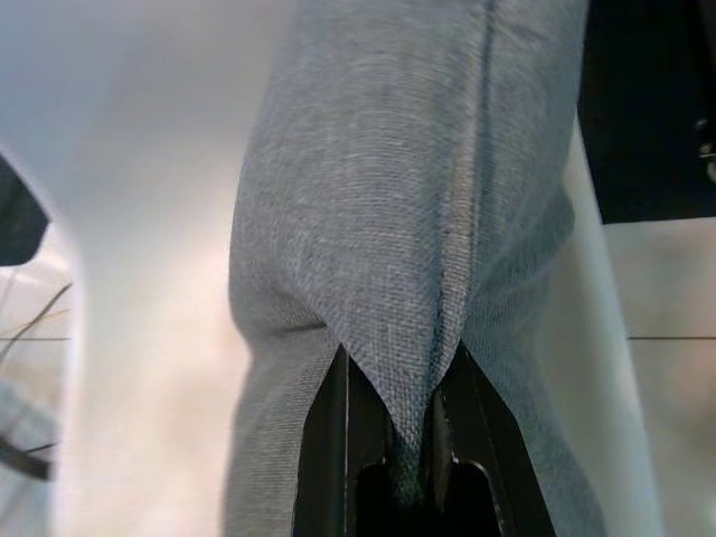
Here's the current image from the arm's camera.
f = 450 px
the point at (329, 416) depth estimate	7.1 cm
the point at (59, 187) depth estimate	38.2 cm
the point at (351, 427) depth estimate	6.8 cm
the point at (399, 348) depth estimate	7.4 cm
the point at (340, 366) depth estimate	7.6 cm
